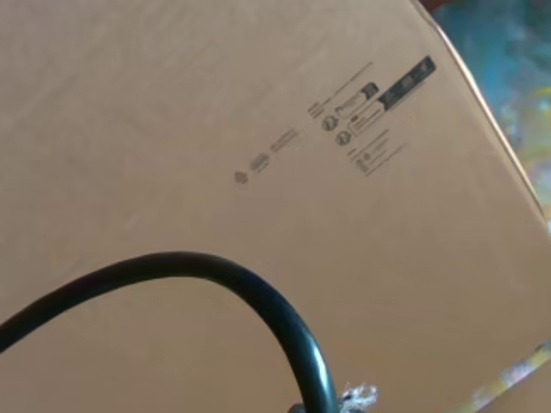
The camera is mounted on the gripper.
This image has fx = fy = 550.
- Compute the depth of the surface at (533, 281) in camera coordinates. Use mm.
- Approx. 795 mm.
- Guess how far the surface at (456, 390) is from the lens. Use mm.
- Approx. 909 mm.
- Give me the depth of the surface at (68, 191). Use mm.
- Approx. 521 mm.
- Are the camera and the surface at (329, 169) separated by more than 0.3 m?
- Yes.
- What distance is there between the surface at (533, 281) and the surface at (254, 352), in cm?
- Approx. 43.2 cm.
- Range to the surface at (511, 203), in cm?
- Approx. 68.8 cm.
